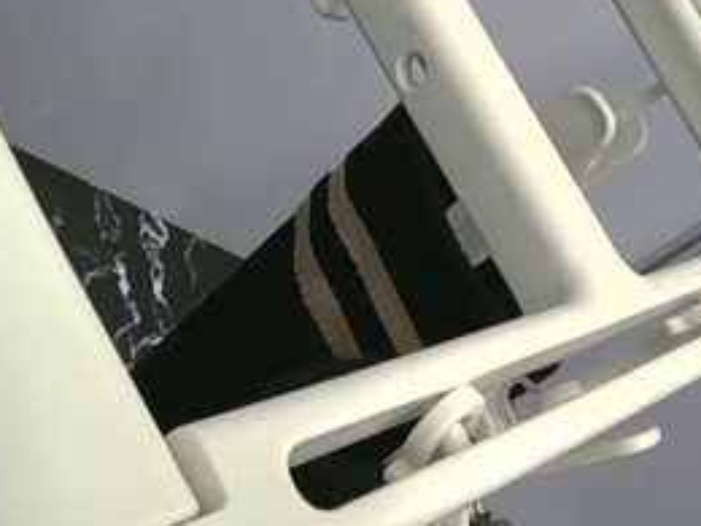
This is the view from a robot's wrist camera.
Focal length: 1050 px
Measured from the camera, the surface at (71, 120) is 77.7 cm away.
Taking depth into account, the surface at (71, 120) and the surface at (79, 76) are 4.1 cm apart.
Relative to the camera, the surface at (540, 28) sits at a depth of 78.8 cm.
The camera's distance to the surface at (651, 470) is greater than its distance to the surface at (227, 6) by 24.8 cm.
Of the surface at (79, 76) and the surface at (632, 257), the camera is farther from the surface at (632, 257).
The real-world distance between the surface at (651, 470) and the surface at (540, 28) is approximately 43.6 cm.
